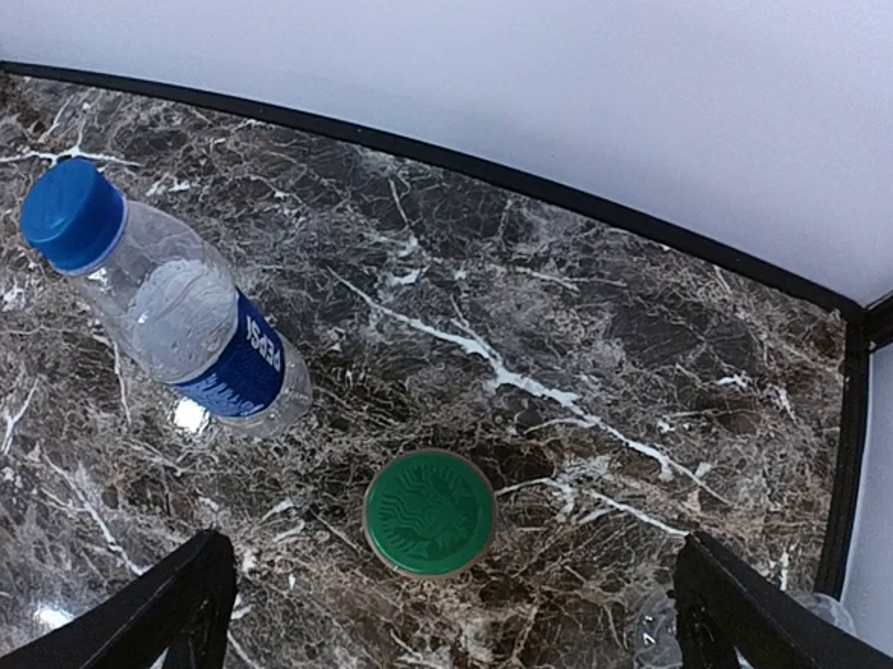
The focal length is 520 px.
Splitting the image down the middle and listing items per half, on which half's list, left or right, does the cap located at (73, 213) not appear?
right
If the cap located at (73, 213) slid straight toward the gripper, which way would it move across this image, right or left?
right
